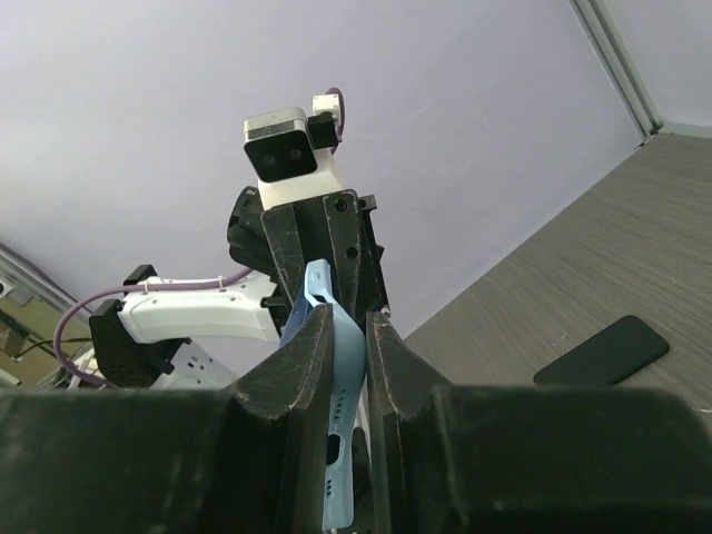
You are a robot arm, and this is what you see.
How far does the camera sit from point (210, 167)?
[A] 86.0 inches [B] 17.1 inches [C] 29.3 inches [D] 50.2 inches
C
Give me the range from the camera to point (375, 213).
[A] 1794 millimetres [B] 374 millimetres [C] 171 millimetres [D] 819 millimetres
D
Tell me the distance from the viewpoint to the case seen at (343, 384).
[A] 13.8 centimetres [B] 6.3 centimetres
A
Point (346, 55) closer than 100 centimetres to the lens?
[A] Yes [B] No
A
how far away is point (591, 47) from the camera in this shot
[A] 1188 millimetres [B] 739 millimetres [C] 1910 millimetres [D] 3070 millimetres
B
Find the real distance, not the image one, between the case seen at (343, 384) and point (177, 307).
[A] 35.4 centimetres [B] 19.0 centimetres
A
